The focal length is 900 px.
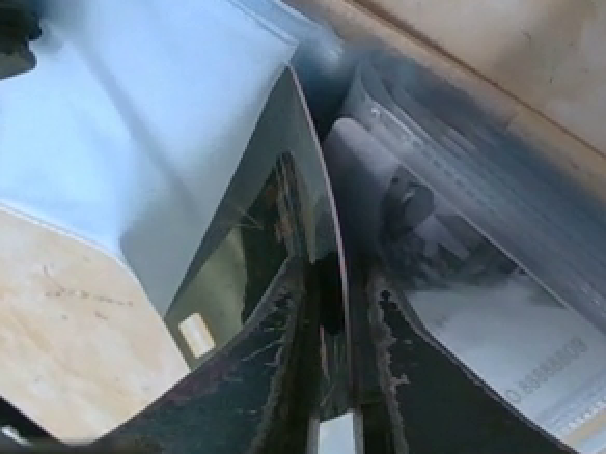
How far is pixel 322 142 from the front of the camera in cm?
14.5

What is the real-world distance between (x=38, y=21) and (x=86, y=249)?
0.074 m

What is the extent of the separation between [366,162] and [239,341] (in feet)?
0.145

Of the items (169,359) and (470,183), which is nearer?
(470,183)

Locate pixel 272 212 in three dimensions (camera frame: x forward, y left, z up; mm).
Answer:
(157, 5, 3)

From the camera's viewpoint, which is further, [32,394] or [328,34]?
[32,394]

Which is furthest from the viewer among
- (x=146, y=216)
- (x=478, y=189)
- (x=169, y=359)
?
(x=169, y=359)

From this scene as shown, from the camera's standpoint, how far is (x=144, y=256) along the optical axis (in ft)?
0.650

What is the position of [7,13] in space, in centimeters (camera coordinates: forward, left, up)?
(15.8, 5.2, 3.8)

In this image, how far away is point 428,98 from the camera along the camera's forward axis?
13.8 centimetres

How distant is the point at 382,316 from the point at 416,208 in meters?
0.031

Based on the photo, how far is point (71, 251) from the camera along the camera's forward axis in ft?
0.751

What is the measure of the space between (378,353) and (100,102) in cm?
9.5

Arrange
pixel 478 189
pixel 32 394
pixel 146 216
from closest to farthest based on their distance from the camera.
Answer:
pixel 478 189, pixel 146 216, pixel 32 394

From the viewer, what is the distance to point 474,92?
0.138m

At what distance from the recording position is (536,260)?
0.134 metres

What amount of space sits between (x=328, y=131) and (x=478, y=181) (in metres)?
0.025

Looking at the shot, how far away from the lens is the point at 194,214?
0.180 meters

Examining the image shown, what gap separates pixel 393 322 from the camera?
0.362ft

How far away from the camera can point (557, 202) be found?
13.4 cm

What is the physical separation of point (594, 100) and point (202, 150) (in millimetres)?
73

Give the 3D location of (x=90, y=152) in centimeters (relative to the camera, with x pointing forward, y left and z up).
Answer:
(18.6, 4.3, 1.6)
